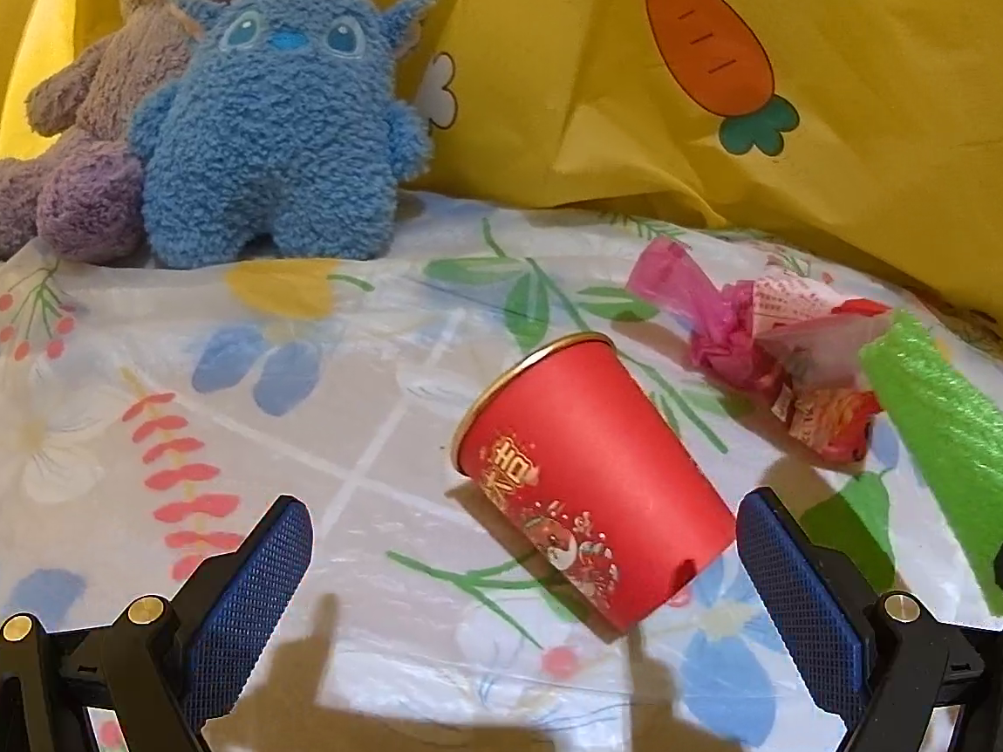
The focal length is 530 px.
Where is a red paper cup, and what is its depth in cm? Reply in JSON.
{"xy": [590, 479], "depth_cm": 15.3}
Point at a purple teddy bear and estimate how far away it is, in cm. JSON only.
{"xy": [122, 86], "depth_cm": 29.9}
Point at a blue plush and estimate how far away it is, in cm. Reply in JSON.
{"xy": [279, 130], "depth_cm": 25.9}
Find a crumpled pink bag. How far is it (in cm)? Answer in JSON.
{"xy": [693, 313], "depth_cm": 26.5}
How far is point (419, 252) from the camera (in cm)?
32.3
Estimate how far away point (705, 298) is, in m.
0.26
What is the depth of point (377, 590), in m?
0.16
